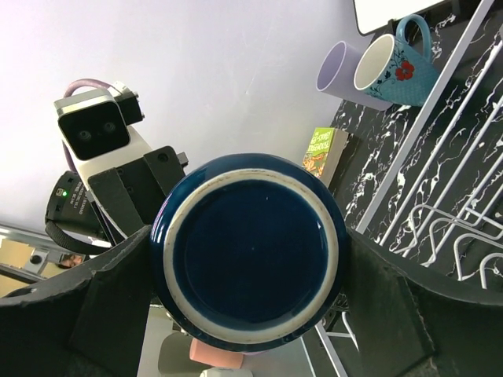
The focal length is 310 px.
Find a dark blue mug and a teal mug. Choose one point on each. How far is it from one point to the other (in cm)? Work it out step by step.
Dark blue mug: at (250, 247), depth ≈ 12.0 cm
Teal mug: at (394, 74), depth ≈ 41.2 cm
Offset across the image ≈ 26.2 cm
Depth offset = 41.2 - 12.0 = 29.2 cm
Distance = sqrt(offset across the image^2 + depth offset^2) = sqrt(26.2^2 + 29.2^2) = 39.2 cm
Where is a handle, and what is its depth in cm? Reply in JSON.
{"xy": [423, 27], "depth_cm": 43.2}
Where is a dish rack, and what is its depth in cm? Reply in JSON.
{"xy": [470, 221], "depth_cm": 34.1}
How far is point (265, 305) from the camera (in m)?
0.122
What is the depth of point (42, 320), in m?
0.061
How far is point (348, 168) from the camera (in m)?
0.612
